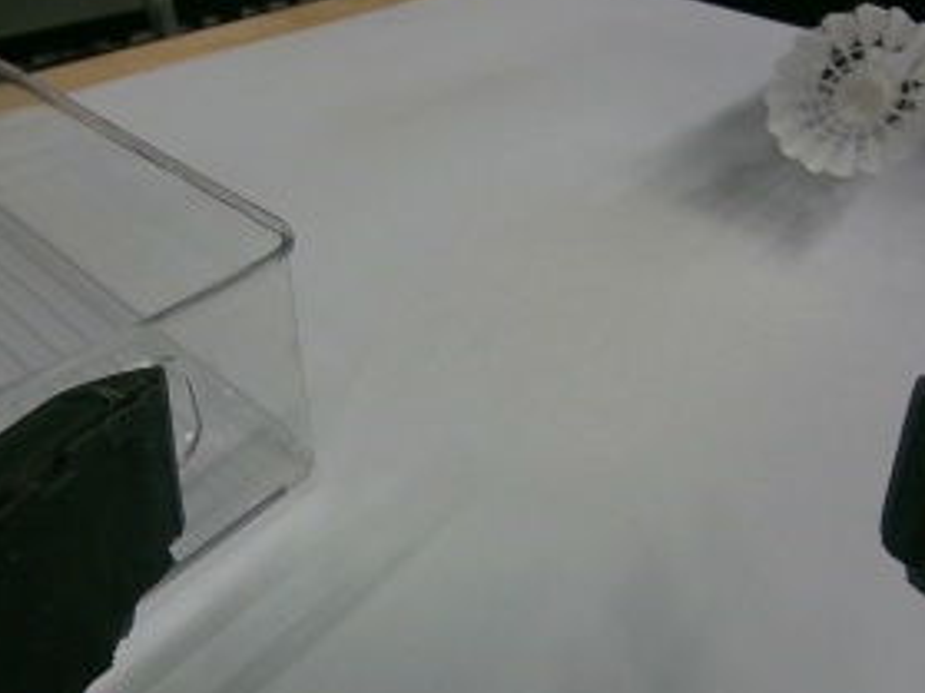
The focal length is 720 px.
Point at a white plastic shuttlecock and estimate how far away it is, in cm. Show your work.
Position in the image: (860, 87)
Endpoints: (799, 38), (920, 142)
Span in pixels = √((920 - 799)² + (142 - 38)²) = 160 px
Physical span ≈ 6.5 cm
Distance from the camera = focal length × physical span / span in pixels = 720 × 6.5 / 160 = 29.2 cm
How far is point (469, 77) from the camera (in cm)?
44.5
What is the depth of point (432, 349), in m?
0.256
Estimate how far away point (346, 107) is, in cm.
40.6
